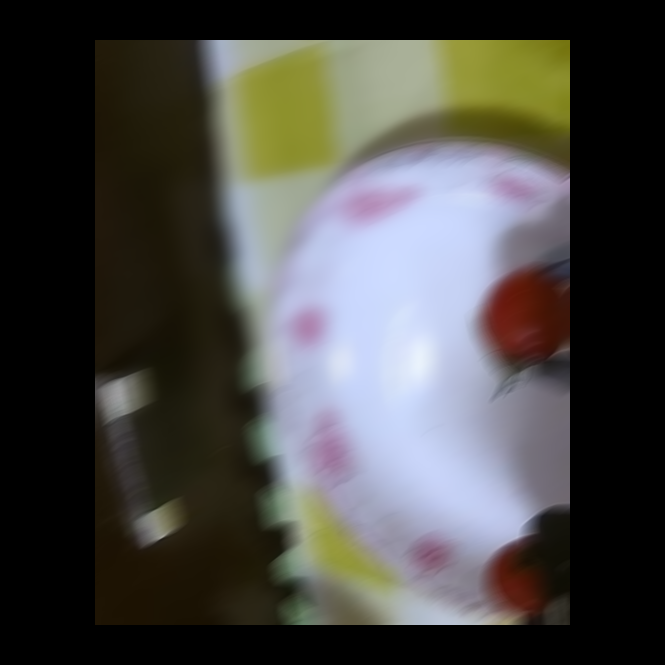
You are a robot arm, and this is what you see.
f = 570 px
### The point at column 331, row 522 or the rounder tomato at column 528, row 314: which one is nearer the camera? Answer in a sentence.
The rounder tomato at column 528, row 314 sits closer.

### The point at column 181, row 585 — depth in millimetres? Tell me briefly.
About 307 millimetres from the camera.

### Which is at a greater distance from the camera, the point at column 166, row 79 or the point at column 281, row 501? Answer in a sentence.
The point at column 281, row 501 sits farther back.

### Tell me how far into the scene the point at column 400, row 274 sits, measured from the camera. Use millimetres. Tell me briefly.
Close to 222 millimetres.

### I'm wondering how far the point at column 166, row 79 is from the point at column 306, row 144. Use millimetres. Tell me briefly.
~86 millimetres

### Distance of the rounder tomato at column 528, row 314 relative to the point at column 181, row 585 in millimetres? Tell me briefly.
~271 millimetres

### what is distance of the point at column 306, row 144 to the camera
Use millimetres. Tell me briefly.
About 247 millimetres from the camera.

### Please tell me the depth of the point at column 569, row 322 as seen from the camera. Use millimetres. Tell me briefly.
Roughly 131 millimetres from the viewpoint.

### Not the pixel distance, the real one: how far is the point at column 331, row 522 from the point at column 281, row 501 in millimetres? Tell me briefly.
Straight line: 40 millimetres.

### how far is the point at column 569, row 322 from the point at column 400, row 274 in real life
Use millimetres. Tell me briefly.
98 millimetres or so.

